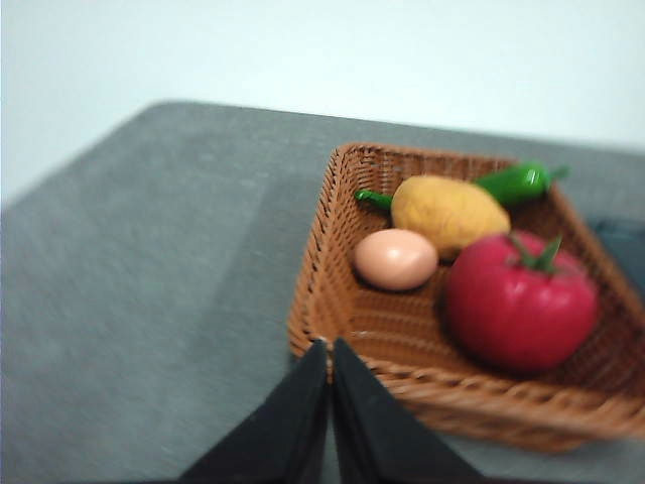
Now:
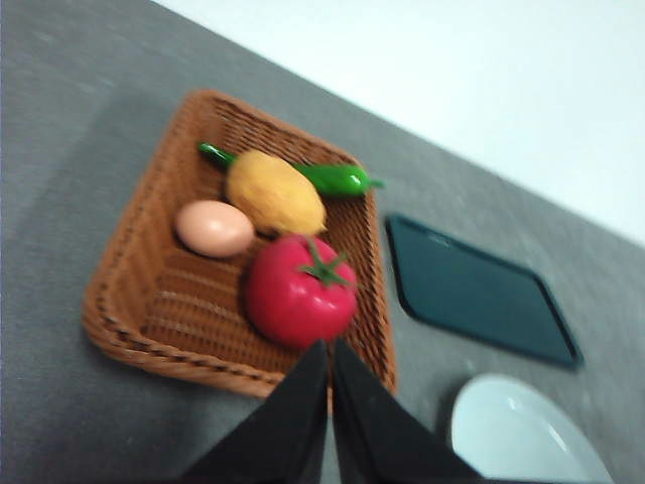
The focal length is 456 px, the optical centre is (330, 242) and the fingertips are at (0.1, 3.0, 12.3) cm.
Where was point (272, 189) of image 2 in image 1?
[442, 204]
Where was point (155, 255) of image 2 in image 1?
[343, 294]
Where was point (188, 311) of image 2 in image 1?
[390, 348]
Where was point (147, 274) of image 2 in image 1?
[340, 313]
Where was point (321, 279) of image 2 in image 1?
[541, 269]
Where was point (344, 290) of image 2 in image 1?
[574, 279]
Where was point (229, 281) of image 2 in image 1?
[424, 314]
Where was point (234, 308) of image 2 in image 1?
[438, 339]
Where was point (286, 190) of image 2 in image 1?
[458, 200]
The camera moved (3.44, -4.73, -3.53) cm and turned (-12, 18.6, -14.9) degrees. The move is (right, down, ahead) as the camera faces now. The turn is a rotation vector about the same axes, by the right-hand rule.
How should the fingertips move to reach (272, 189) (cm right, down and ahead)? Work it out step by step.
Match in image 1: (442, 204)
Lens distortion: small
With the camera's turn undone = (442, 204) rotated by (12, -18.6, 14.9) degrees = (313, 119)
Parallax in y = 119 - 189 = -70 px
Pixels from centre = 119 - 242 = -123 px
Depth = (focal length * move down - pixels from centre * move ahead) / parallax = (456 * (-4.73) - (-123) * (-3.53)) / (-70) = (-2156.88 - 434.19) / (-70) = -2591.07 / (-70) = 37.0 cm
Right of the camera = (x - centre x) * depth / focal length = (272 - 330) * 37.0 / 456 = -4.7 cm
Down from the camera = (y - centre y) * depth / focal length = (189 - 242) * 37.0 / 456 = -4.3 cm
From the fingertips = (right, down, depth) - fingertips = (-4.7, -4.3, 37.0) - (0.1, 3.0, 12.3) = (-4.8, -7.3, 24.7) cm
Between the fingers? no
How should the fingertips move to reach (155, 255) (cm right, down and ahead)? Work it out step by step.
Match in image 1: (343, 294)
Lens distortion: small
With the camera's turn undone = (343, 294) rotated by (12, -18.6, 14.9) degrees = (190, 180)
Parallax in y = 180 - 255 = -75 px
Pixels from centre = 180 - 242 = -62 px
Depth = (focal length * move down - pixels from centre * move ahead) / parallax = (456 * (-4.73) - (-62) * (-3.53)) / (-75) = (-2156.88 - 218.86) / (-75) = -2375.74 / (-75) = 31.7 cm
Right of the camera ~ -12.0 cm
Down from the camera ~ 0.9 cm
From the fingertips = (right, down, depth) - fingertips = (-12.0, 0.9, 31.7) - (0.1, 3.0, 12.3) = (-12.1, -2.1, 19.4) cm
Between the fingers? no
